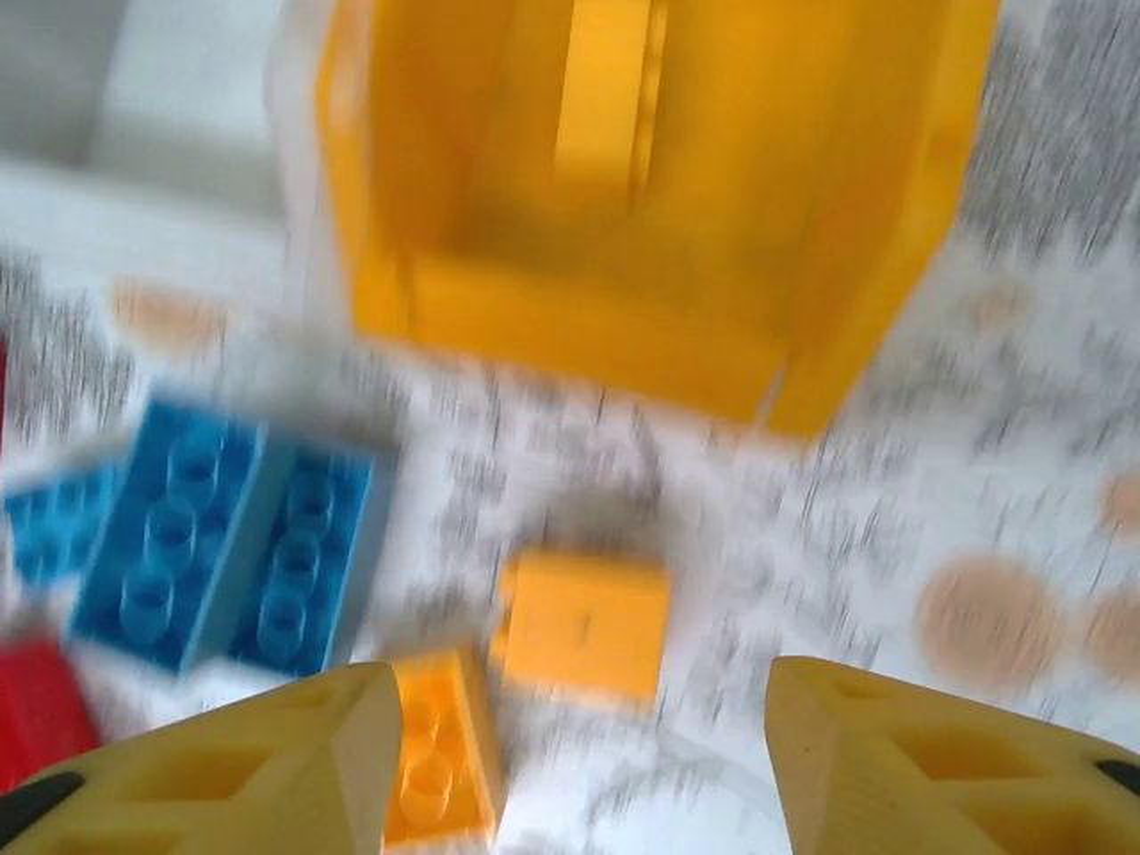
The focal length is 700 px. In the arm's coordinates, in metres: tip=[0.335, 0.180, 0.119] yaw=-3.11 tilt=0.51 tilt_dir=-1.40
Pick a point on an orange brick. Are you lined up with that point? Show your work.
Orange brick: at (583, 624)
Going straight down, the gripper lands at: (603, 593)
Offset right in the image ≈ -0.005 m
Offset up in the image ≈ -0.007 m
Image right, in the arm's axes = (cos(yaw), sin(yaw)) = (cos(-3.11), sin(-3.11)) = (-1.000, -0.032)
Image up, in the arm's axes = (-sin(yaw), cos(yaw)) = (0.032, -1.000)
Move = offset right * image right + offset up * image up = -0.005 * (-1.000, -0.032) + (-0.007) * (0.032, -1.000) = (0.005, 0.007) m
Goal = tip + move = (0.335, 0.180) + (0.005, 0.007) = (0.340, 0.187) m
Length of the move = sqrt(0.005^2 + 0.007^2) = 0.009 m
Lined up (within 0.02 m)? 0.009 < 0.02, so yes
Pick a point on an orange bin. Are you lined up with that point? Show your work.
Orange bin: at (570, 328)
Going straight down, the gripper lands at: (603, 593)
Offset right in the image ≈ -0.006 m
Offset up in the image ≈ 0.064 m
Image right, in the arm's axes = (cos(yaw), sin(yaw)) = (cos(-3.11), sin(-3.11)) = (-1.000, -0.032)
Image up, in the arm's axes = (-sin(yaw), cos(yaw)) = (0.032, -1.000)
Move = offset right * image right + offset up * image up = -0.006 * (-1.000, -0.032) + 0.064 * (0.032, -1.000) = (0.008, -0.064) m
Goal = tip + move = (0.335, 0.180) + (0.008, -0.064) = (0.343, 0.116) m
Length of the move = sqrt(0.008^2 + (-0.064)^2) = 0.064 m
Lined up (within 0.02 m)? 0.064 >= 0.02, so no
